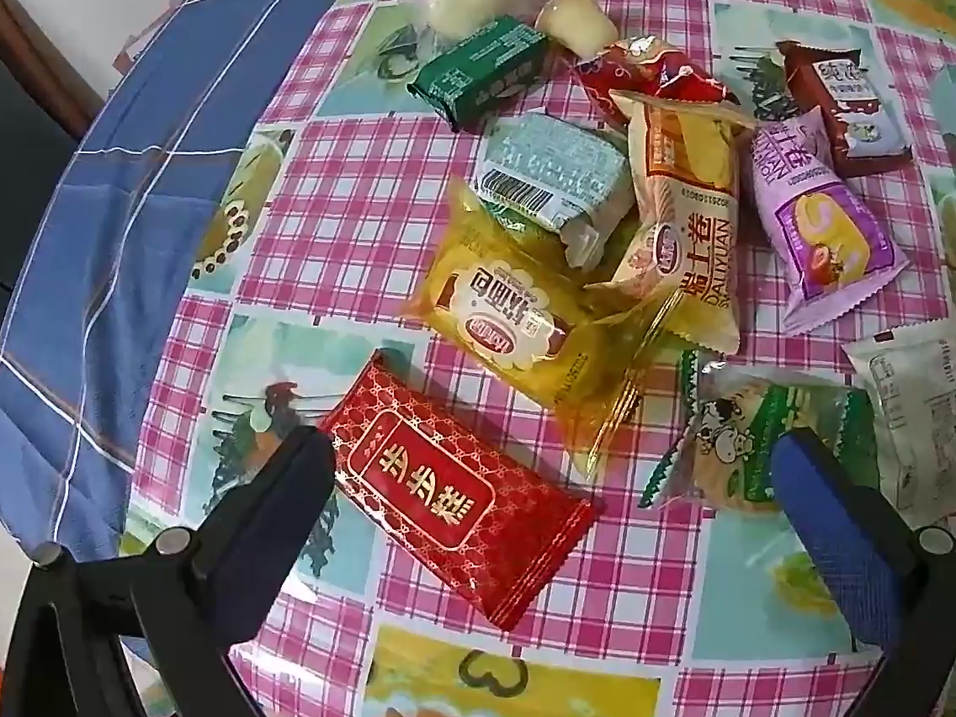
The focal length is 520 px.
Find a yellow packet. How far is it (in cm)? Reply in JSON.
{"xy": [560, 341], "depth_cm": 16.5}
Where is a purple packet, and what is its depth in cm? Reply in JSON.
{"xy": [836, 253], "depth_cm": 18.4}
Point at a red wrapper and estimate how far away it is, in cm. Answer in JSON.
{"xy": [490, 527], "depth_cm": 17.9}
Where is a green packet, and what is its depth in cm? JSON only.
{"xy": [737, 409], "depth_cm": 17.7}
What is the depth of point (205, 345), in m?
0.24
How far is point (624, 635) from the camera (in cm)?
15.9
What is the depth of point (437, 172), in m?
0.27
